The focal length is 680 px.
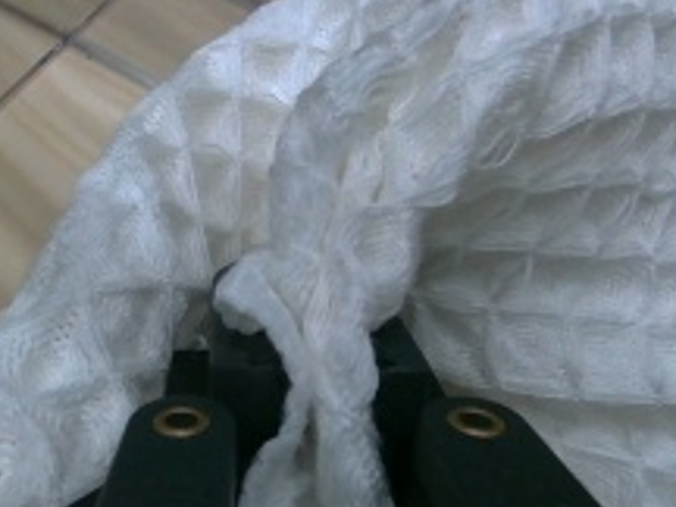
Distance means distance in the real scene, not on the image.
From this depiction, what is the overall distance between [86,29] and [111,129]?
38 mm

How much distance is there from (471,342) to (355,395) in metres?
0.047

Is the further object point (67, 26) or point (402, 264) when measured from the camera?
point (67, 26)

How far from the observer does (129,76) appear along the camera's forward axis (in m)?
0.176

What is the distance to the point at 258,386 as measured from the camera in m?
0.079

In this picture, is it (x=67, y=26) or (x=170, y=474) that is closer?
(x=170, y=474)

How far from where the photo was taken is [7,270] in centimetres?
14.7

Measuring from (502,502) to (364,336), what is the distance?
2.7 centimetres

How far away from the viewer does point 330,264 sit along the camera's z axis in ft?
0.285

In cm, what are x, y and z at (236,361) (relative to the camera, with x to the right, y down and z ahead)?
(-1.2, 1.3, 7.9)

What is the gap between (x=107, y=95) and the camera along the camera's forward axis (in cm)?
17.3

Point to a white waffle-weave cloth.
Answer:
[533, 208]

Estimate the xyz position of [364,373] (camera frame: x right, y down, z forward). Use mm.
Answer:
(3, 14, 80)

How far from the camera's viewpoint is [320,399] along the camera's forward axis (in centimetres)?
7.9

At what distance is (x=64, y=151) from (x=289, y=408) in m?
0.114

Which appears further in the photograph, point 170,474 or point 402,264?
point 402,264

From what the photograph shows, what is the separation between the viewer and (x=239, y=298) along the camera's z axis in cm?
8.4

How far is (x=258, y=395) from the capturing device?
7.9 centimetres
